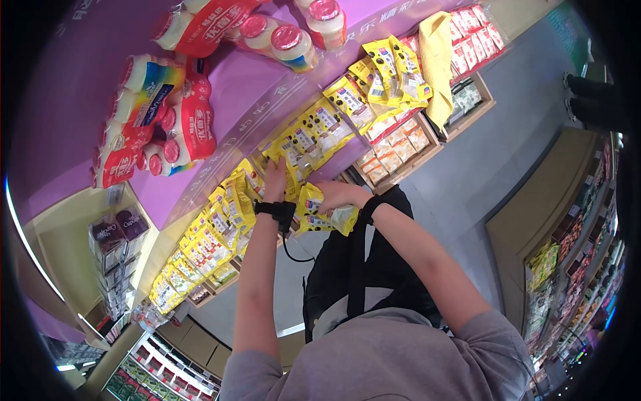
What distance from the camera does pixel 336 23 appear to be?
6.34 inches

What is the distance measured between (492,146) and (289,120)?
1207 mm

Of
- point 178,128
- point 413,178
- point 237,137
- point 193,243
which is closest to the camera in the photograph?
point 178,128

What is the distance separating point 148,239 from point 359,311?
0.531 metres

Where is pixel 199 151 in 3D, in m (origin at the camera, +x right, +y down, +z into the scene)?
(-0.173, -0.061, 0.252)

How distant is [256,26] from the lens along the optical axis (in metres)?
0.154

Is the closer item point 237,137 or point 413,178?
point 237,137

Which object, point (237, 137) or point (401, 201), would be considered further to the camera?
point (401, 201)

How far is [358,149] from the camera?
1.823 ft

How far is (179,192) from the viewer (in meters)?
0.328

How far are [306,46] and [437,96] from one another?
0.345m

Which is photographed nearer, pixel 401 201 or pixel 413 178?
pixel 401 201

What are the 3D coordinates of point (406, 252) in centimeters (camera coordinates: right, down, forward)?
(14.5, 9.7, 31.7)

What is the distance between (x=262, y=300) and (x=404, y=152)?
0.704 m

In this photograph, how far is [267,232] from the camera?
36.7cm

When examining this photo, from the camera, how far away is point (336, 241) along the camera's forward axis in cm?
58.2

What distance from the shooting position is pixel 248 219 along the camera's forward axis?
1.621 ft

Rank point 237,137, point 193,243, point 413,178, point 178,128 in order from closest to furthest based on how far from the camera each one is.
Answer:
point 178,128
point 237,137
point 193,243
point 413,178

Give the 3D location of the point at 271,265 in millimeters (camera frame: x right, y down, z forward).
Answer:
(-89, 129, 352)

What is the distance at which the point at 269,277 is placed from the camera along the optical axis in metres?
0.337

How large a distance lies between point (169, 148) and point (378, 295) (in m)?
0.424

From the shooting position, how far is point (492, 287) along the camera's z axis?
114.1 centimetres

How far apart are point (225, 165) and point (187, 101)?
0.316 m
